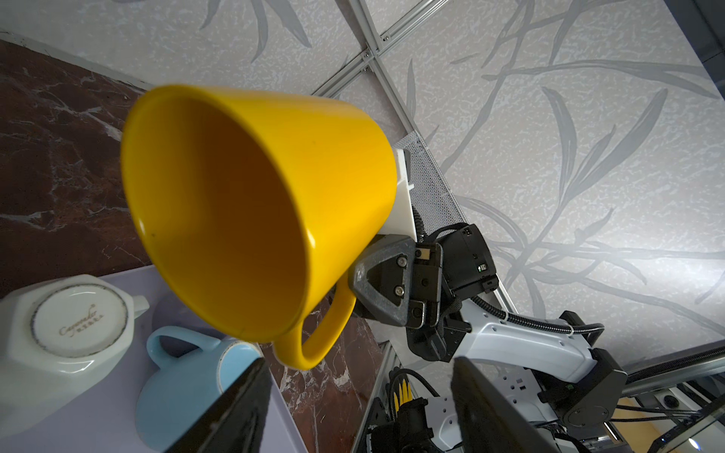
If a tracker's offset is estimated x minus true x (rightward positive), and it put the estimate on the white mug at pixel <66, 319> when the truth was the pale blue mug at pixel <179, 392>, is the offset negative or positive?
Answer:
negative
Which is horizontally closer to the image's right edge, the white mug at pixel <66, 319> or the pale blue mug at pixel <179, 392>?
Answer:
the pale blue mug
